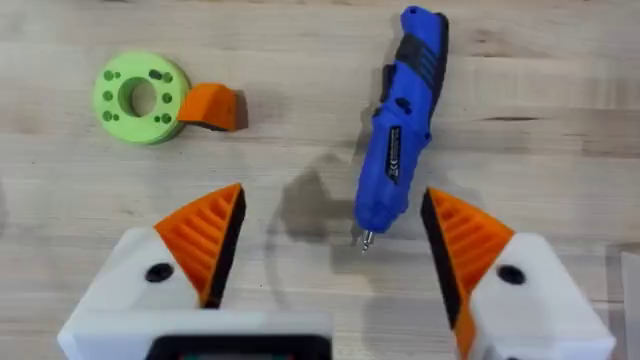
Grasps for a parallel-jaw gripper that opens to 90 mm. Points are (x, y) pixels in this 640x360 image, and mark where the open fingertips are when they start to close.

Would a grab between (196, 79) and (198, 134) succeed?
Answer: Yes

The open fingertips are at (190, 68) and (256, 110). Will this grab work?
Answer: No

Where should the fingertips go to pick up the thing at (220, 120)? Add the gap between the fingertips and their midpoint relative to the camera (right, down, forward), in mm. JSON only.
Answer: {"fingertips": [[188, 79], [221, 134]], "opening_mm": 54, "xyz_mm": [-100, -56, 306]}

